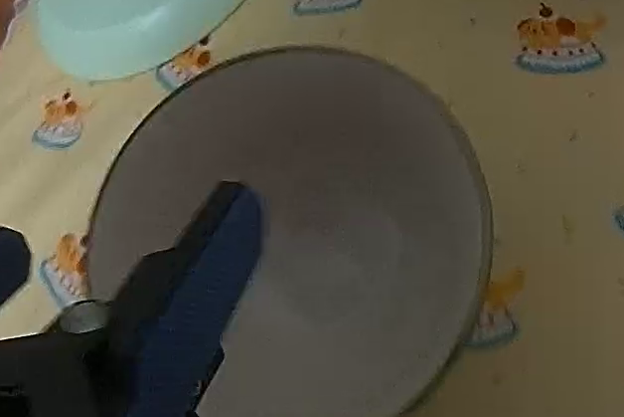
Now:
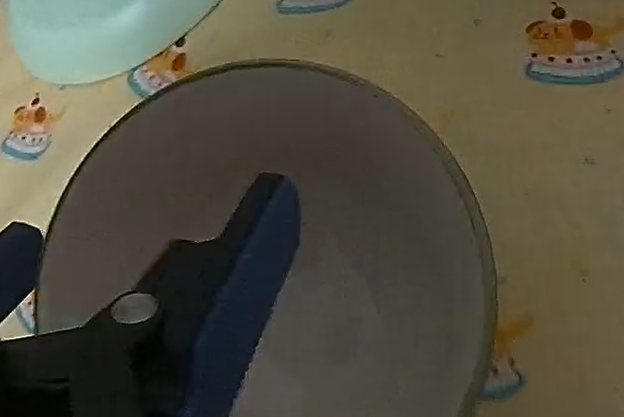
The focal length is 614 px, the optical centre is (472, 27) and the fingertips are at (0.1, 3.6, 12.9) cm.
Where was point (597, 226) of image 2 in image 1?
[581, 192]
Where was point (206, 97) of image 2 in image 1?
[241, 78]
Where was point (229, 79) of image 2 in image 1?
[259, 65]
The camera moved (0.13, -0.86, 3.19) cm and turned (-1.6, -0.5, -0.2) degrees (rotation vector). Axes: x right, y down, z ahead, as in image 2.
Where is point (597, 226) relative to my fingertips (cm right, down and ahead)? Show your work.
In image 1: (581, 192)
Lens distortion: small
Corrected for the turn = (581, 192) rotated by (1.6, 0.5, 0.2) degrees = (585, 174)
Parallax in y = 174 − 226 = -52 px
Pixels from centre = 174 − 27 = 147 px
Depth = (focal length × move down − pixels from centre × move ahead) / parallax = (614 × (-0.86) − 147 × 3.19) / (-52) = (-528.04 − 468.93) / (-52) = -996.97 / (-52) = 19.2 cm
Right of the camera ≈ 4.1 cm
Down from the camera ≈ 6.5 cm
Offset = (right, down, depth) − fingertips = (4.1, 6.5, 19.2) − (0.1, 3.6, 12.9) = (4.0, 2.9, 6.3) cm
Between the fingers? no
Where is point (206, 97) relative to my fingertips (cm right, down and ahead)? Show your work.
In image 1: (241, 78)
Lens distortion: too large to triangulate
Estimated depth ≈ 16.0 cm
Right of the camera ≈ -7.5 cm
Down from the camera ≈ 1.9 cm
Offset = (right, down, depth) − fingertips = (-7.5, 1.9, 16.0) − (0.1, 3.6, 12.9) = (-7.6, -1.7, 3.1) cm
Between the fingers? no
